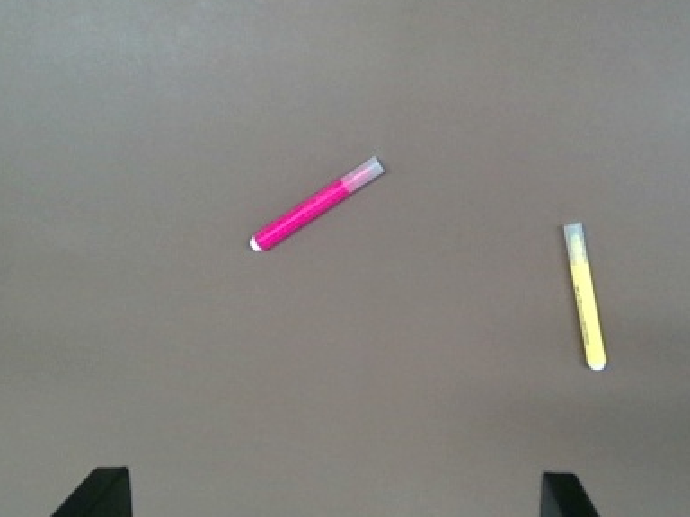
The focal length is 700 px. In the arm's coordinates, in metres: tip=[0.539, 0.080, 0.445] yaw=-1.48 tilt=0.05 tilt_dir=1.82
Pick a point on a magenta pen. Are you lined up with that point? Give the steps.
Magenta pen: pixel (371, 169)
Spot straight below the gripper: (394, 239)
Gap right in the image ~ -0.019 m
Gap up in the image ~ 0.062 m
Image right, in the arm's axes = (cos(yaw), sin(yaw)) = (cos(-1.48), sin(-1.48)) = (0.091, -0.996)
Image up, in the arm's axes = (-sin(yaw), cos(yaw)) = (0.996, 0.091)
Move = gap right * image right + gap up * image up = -0.019 * (0.091, -0.996) + 0.062 * (0.996, 0.091) = (0.060, 0.025) m
New position = tip + move = (0.539, 0.080) + (0.060, 0.025) = (0.599, 0.105) m
Length of the move = sqrt(0.060**2 + 0.025**2) = 0.065 m
Lined up (within 0.02 m)? 0.065 >= 0.02, so no
